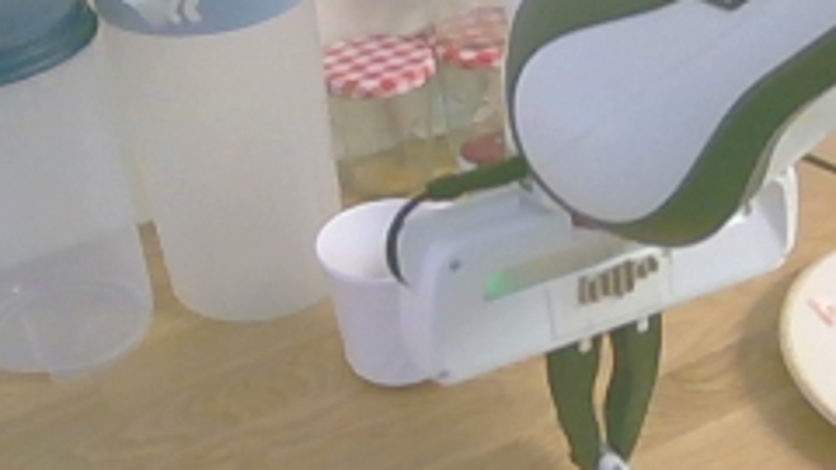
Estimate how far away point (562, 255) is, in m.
0.614
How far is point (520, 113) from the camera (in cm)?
45.4
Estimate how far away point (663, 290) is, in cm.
65.3
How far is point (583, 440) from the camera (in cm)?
69.2
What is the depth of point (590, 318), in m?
0.639
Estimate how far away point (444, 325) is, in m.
0.597
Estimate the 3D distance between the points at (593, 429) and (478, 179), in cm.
16.3
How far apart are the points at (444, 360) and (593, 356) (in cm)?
8.6
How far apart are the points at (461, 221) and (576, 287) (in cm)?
6.7
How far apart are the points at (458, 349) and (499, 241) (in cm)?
5.4
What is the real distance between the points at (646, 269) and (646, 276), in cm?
0.4
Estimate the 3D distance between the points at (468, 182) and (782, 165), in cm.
17.0
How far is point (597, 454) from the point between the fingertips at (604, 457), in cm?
2.1
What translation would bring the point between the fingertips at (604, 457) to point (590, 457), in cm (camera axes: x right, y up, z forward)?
-0.7, 0.2, -2.2
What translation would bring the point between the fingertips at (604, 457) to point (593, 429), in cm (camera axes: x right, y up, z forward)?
-0.5, 1.7, -3.1
